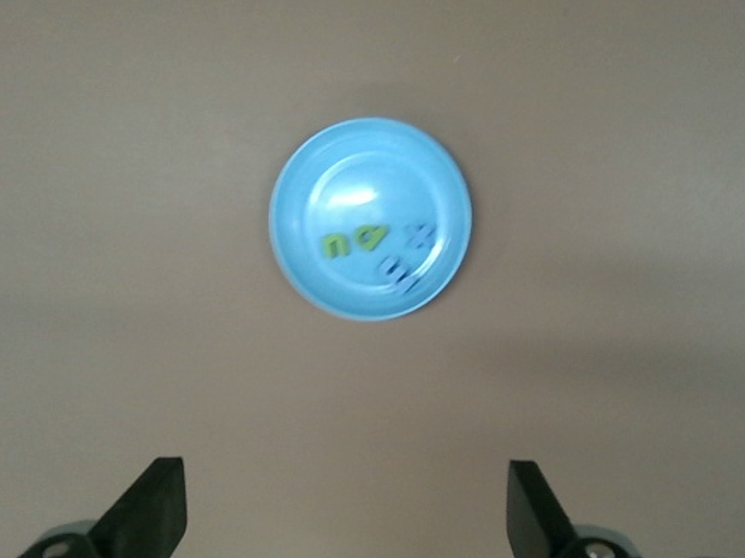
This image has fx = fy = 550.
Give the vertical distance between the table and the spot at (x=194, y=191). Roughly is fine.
approximately 0cm
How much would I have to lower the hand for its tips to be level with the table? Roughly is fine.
approximately 41cm
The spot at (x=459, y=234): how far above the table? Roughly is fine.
approximately 2cm
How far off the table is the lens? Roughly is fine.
approximately 57cm
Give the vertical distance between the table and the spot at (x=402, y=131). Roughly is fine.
approximately 2cm
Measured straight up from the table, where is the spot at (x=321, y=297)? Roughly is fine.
approximately 2cm
